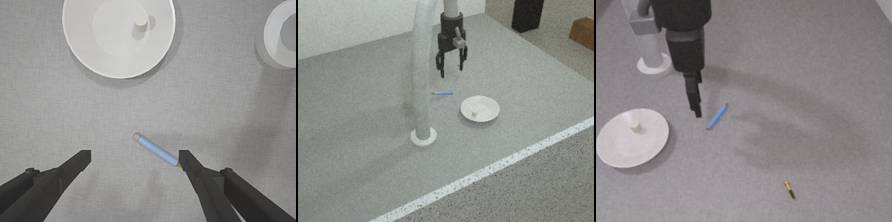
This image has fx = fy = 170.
Q: Please tell me whether the cap @ (x=140, y=21) or the pen @ (x=156, y=149) is farther from the camera.
(1) the cap (2) the pen
A: (2) the pen
Q: Is the point at (x=63, y=12) located more distant from the camera compared to the point at (x=217, y=154)?
(1) Yes (2) No
A: (2) No
Q: quick q: the point at (x=105, y=36) farther from cam than the point at (x=81, y=152)?
(1) Yes (2) No
A: (1) Yes
